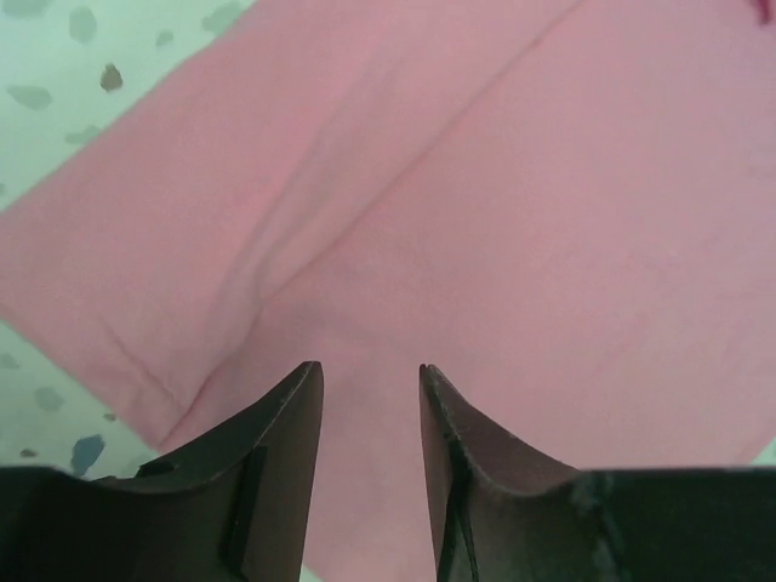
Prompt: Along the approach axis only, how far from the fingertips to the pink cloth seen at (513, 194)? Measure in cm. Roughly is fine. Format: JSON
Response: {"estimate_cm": 12}

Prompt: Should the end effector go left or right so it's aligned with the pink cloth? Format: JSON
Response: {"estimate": "right"}

